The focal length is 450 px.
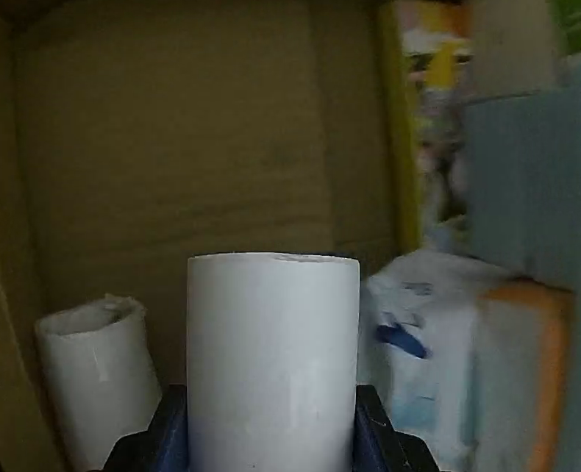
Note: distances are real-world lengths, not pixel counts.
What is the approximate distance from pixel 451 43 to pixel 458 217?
66mm

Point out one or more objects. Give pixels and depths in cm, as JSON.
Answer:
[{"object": "white paper tube", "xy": [272, 424], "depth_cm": 9.1}]

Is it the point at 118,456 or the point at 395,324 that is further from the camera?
the point at 395,324

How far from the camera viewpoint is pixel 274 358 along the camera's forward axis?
0.308 ft

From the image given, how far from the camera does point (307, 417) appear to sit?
9.3cm

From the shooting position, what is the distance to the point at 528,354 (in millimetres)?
118

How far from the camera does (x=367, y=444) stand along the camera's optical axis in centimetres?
9.3

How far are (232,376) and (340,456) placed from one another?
0.107 feet

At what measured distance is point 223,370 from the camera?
9.6 cm

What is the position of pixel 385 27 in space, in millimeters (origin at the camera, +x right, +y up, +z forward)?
(35, 78, 152)

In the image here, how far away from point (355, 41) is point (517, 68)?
0.06 m

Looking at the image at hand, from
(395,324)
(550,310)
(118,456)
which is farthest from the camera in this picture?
(395,324)

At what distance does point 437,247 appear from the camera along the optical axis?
158 mm

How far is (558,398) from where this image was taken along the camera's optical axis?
10.4cm

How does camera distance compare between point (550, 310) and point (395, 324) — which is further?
point (395, 324)

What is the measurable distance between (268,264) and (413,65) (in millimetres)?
99

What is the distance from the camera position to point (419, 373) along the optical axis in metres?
0.14

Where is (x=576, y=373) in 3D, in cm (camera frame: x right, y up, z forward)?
(7.7, -3.5, 9.8)
